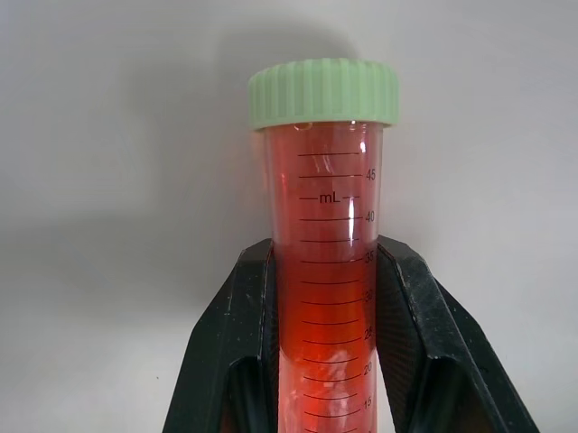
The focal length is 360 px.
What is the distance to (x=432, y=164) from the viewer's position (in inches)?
3.94

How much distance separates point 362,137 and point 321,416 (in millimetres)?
67

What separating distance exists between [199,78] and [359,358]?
81 millimetres

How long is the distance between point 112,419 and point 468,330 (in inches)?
4.57

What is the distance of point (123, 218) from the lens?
0.332 feet

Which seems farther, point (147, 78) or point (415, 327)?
point (147, 78)

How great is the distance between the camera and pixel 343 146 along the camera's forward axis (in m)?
0.072

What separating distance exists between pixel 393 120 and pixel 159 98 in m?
0.060

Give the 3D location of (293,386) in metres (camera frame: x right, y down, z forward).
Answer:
(0.001, 0.042, 0.089)

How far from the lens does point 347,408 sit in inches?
3.40

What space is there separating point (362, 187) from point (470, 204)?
0.047 metres

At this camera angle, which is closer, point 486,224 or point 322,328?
point 322,328

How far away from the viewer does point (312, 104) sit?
2.73 inches

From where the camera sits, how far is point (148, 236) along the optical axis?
10.2cm

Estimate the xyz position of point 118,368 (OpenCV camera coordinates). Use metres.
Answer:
(-0.055, 0.048, 0.113)

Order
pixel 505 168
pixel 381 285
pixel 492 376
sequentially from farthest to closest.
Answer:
pixel 505 168 → pixel 381 285 → pixel 492 376

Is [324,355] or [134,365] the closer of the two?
[324,355]

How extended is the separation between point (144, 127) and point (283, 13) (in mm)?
47

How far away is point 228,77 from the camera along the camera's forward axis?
0.305 ft

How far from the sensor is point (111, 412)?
0.117 m

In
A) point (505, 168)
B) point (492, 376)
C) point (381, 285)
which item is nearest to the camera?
point (492, 376)

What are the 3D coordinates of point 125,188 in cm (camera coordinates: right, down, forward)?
(-4.6, -0.8, 10.0)

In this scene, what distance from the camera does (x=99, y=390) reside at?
0.378 feet
